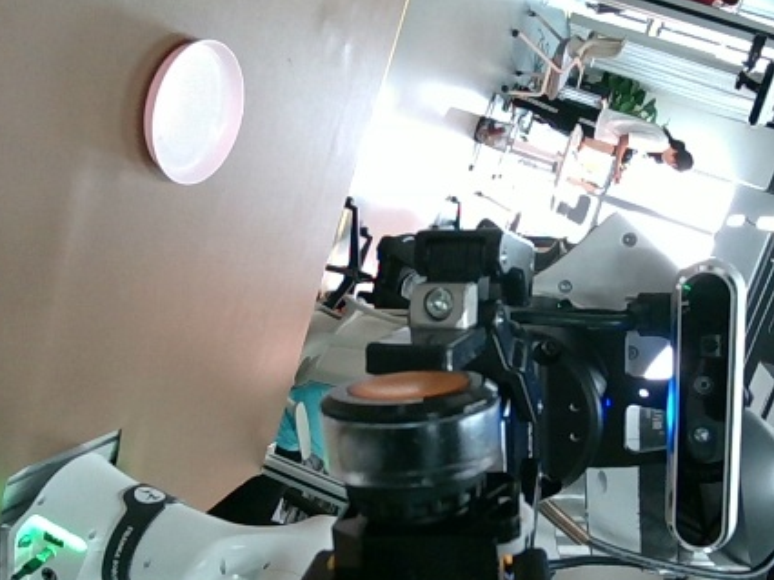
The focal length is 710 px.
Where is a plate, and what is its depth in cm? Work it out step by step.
Pixel: (197, 90)
Opposite edges: (193, 42), (193, 182)
Size in the image = 182 - 42 = 140 px
Real size ≈ 17.6 cm
Distance from the camera = focal length × real size / size in the image = 710 × 17.6 / 140 = 89.3 cm
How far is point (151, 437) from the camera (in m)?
1.064
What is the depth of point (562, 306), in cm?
29.7
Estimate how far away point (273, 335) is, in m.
1.357
